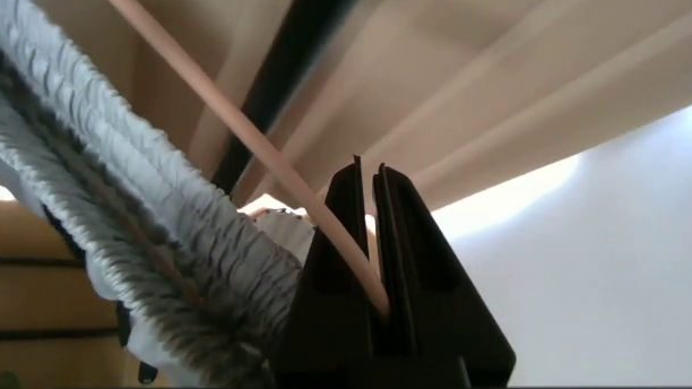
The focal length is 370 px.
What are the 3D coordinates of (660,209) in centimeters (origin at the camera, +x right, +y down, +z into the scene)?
(57.3, 2.8, 66.8)

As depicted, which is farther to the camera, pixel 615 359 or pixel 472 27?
pixel 615 359

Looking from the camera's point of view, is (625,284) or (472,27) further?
(625,284)

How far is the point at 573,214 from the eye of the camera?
2.661 feet

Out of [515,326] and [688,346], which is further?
[515,326]

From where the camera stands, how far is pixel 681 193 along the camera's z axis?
645mm

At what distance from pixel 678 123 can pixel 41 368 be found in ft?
4.305

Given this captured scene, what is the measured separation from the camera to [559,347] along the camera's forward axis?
2.543 ft

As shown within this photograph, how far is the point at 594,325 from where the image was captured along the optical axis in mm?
727

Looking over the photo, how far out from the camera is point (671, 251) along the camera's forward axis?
2.111ft

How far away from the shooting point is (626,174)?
728 mm

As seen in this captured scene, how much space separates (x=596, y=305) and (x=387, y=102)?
1.898 feet

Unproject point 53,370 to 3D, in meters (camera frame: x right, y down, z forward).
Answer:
(-0.601, 0.361, 0.741)

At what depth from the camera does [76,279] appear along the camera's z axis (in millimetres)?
797

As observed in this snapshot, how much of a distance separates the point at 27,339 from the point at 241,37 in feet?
2.487

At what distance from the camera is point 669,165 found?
2.187 ft

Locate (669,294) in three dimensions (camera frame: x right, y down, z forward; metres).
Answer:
(0.559, 0.173, 0.634)

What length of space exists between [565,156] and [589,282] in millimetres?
277

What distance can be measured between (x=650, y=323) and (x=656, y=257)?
118 mm

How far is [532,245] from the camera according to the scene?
0.881 m

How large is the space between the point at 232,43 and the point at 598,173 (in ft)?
2.508
